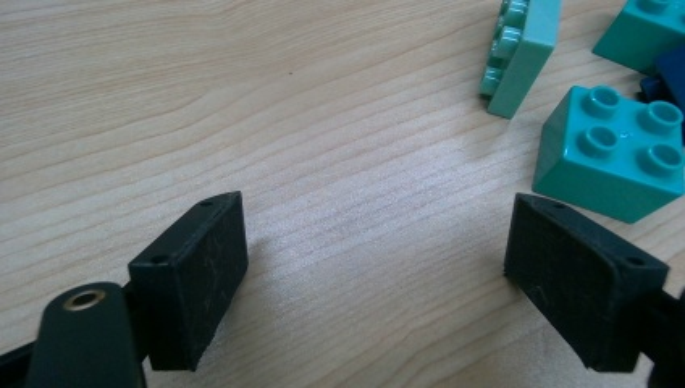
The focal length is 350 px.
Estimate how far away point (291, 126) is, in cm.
12.8
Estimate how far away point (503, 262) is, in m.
0.104
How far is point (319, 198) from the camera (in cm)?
11.4
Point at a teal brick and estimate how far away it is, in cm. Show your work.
Location: (617, 151)
Endpoints: (599, 211), (629, 99)
Apparent size = √((629 − 599)² + (211 − 99)²) = 116 px
True size ≈ 3.6 cm
Distance from the camera = focal length × true size ÷ apparent size = 350 × 3.6 ÷ 116 = 10.9 cm
